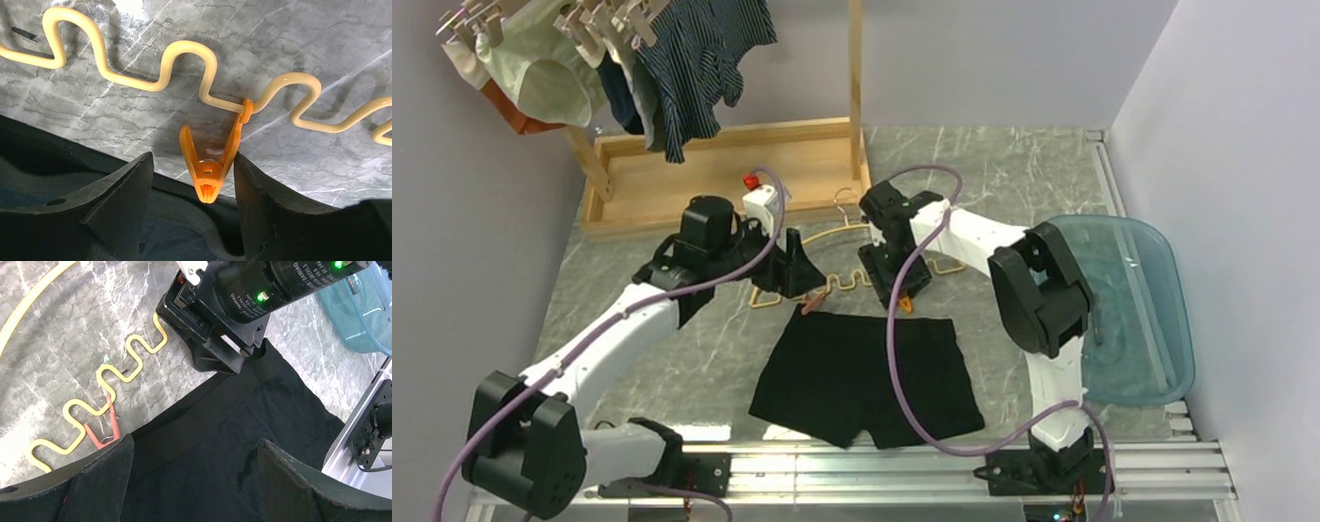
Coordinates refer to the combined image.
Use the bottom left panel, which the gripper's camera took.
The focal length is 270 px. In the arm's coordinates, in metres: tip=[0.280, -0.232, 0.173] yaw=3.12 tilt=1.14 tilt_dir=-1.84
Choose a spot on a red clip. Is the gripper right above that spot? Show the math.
Red clip: at (115, 426)
Where the gripper would land: (130, 453)
Offset right in the image: about -0.019 m
Offset up in the image: about 0.030 m
Image right, in the arm's axes = (cos(yaw), sin(yaw)) = (cos(3.12), sin(3.12)) = (-1.000, 0.022)
Image up, in the arm's axes = (-sin(yaw), cos(yaw)) = (-0.022, -1.000)
Move = offset right * image right + offset up * image up = -0.019 * (-1.000, 0.022) + 0.030 * (-0.022, -1.000) = (0.018, -0.030) m
New position = tip + move = (0.280, -0.232) + (0.018, -0.030) = (0.298, -0.262) m
Length of the move = sqrt(0.018^2 + (-0.030)^2) = 0.035 m
Lined up (within 0.02 m)? 0.035 >= 0.02, so no
